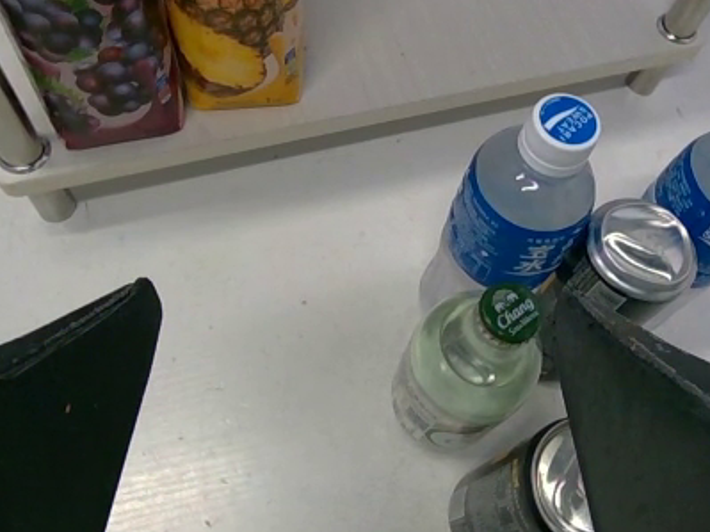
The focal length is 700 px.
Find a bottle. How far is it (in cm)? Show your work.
Location: (524, 200)
Opposite edges: (460, 188), (579, 237)
Size in the image = sqrt((579 - 460)**2 + (237 - 188)**2) = 129 px
Real size ~ 6.0 cm
Distance = focal length * real size / size in the image = 700 * 6.0 / 129 = 32.6 cm
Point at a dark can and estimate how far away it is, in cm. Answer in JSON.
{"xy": [516, 509], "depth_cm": 29.0}
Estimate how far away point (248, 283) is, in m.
0.459
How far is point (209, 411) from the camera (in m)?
0.419
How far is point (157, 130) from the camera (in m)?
0.420
